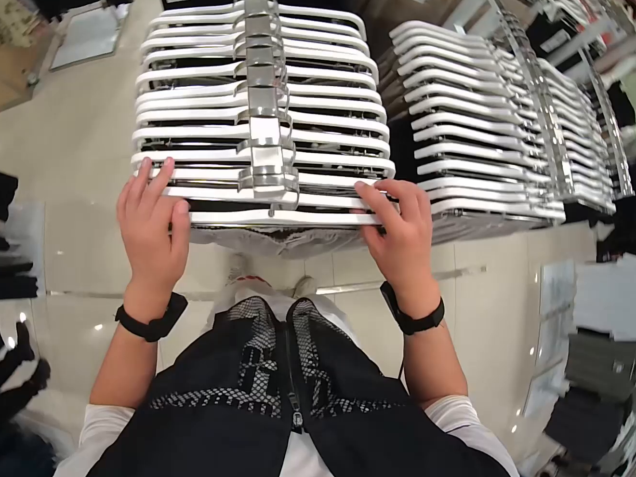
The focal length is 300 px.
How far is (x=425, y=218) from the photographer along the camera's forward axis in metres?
0.331

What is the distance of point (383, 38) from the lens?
22.50 inches

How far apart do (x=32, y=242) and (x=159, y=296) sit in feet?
5.112

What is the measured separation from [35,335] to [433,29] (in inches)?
89.57

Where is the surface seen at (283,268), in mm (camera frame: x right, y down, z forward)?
(-176, 150, 1493)

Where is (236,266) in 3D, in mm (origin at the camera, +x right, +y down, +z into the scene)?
(-391, 140, 1392)

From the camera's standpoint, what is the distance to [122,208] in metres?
0.288

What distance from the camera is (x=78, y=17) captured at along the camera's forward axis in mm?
1196

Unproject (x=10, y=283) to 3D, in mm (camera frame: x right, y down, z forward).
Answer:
(-1849, 320, 1042)

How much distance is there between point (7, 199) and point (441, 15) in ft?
5.822

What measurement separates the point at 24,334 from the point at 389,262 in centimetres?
206.9

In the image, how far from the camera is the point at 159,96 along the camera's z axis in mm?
317

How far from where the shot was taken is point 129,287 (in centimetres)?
30.6

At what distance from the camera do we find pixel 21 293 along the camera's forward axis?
1.063 meters

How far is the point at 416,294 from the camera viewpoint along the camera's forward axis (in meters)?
0.351

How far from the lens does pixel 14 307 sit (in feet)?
3.469

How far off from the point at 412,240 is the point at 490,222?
281 millimetres
